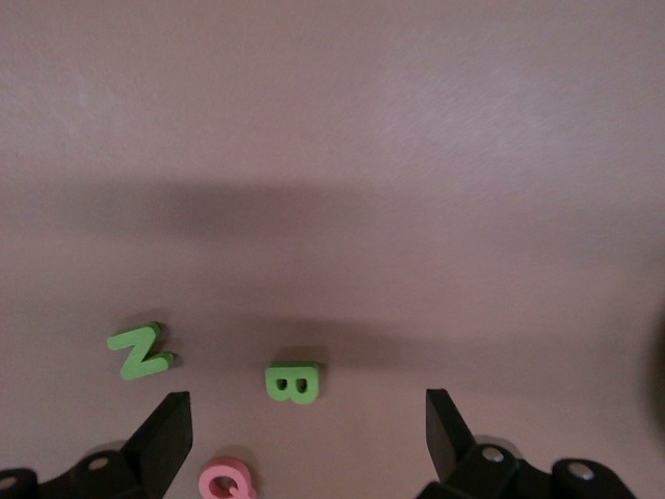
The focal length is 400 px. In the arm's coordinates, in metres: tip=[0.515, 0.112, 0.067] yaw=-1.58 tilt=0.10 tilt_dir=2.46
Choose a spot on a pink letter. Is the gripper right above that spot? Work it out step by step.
Pink letter: at (225, 483)
Going straight down, the gripper lands at: (322, 329)
Gap right in the picture: about -0.063 m
Gap up in the picture: about -0.105 m
Picture right, in the arm's axes = (cos(yaw), sin(yaw)) = (cos(-1.58), sin(-1.58)) = (-0.009, -1.000)
Picture up, in the arm's axes = (-sin(yaw), cos(yaw)) = (1.000, -0.009)
Move = gap right * picture right + gap up * picture up = -0.063 * (-0.009, -1.000) + (-0.105) * (1.000, -0.009) = (-0.104, 0.064) m
Target = tip + move = (0.515, 0.112) + (-0.104, 0.064) = (0.411, 0.176) m
Distance to move = sqrt((-0.104)^2 + 0.064^2) = 0.122 m
Lined up (within 0.02 m)? 0.122 >= 0.02, so no
